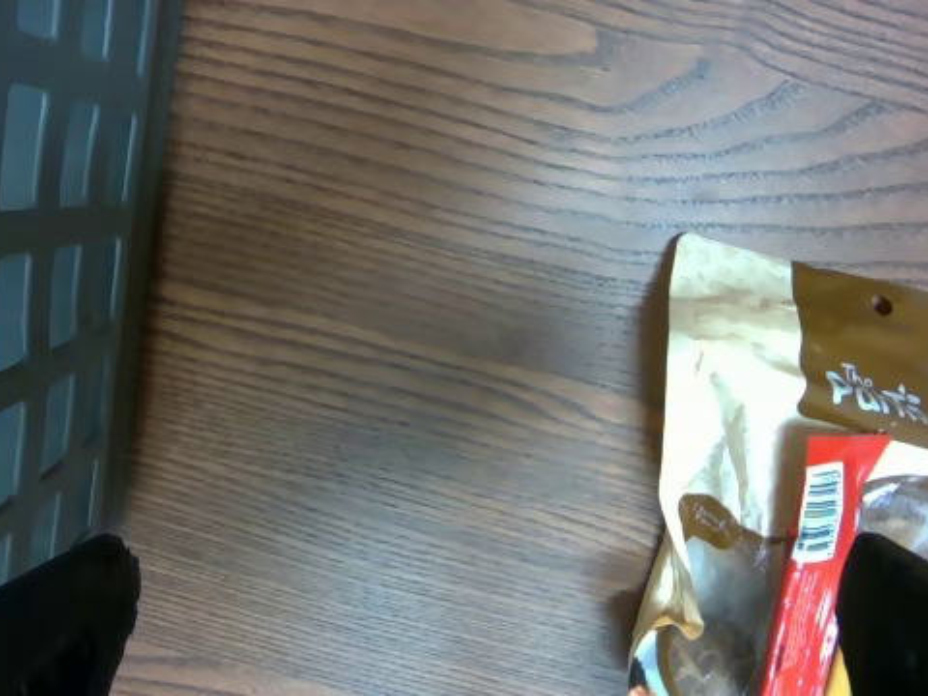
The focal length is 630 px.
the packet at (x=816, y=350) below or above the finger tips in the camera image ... above
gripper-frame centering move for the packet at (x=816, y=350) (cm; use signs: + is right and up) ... (12, -2)
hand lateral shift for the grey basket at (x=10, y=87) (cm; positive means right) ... -10
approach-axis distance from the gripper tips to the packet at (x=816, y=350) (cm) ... 12
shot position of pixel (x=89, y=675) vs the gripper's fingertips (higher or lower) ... lower
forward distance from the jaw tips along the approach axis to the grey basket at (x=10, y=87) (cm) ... 8
